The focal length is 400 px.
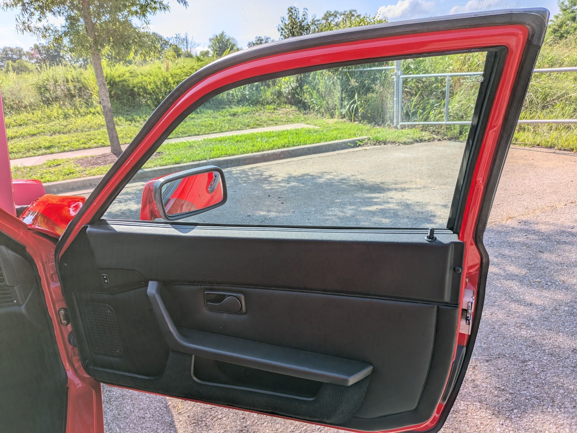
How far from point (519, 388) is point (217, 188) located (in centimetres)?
208

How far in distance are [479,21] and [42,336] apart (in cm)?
199

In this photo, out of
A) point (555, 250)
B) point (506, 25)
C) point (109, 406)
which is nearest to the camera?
point (506, 25)

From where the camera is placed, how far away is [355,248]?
55.8 inches

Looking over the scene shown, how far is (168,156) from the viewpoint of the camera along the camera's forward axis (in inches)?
62.7

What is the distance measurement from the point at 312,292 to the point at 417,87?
2.61 ft

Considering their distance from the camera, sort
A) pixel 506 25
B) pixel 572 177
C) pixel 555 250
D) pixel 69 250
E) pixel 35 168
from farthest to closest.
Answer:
pixel 35 168 → pixel 572 177 → pixel 555 250 → pixel 69 250 → pixel 506 25

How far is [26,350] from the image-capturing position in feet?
5.46

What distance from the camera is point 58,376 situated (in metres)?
1.78

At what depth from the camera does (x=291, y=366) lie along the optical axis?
153 centimetres

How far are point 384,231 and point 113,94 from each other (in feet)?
22.1

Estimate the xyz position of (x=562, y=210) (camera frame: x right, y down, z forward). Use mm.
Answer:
(3299, -68, 4781)

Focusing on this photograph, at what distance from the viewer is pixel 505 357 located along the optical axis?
102 inches

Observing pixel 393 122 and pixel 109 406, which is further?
pixel 109 406

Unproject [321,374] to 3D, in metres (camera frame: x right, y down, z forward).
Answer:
(0.13, 0.59, 1.49)

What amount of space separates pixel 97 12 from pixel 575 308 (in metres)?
7.83

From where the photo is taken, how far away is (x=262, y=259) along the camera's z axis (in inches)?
60.1

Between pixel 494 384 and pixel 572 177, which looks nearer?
pixel 494 384

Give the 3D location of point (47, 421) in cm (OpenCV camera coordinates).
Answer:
(-104, 88, 171)

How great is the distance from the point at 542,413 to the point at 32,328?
2.54 metres

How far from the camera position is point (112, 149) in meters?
6.23

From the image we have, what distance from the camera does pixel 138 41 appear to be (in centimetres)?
725

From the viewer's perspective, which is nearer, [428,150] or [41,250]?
[428,150]
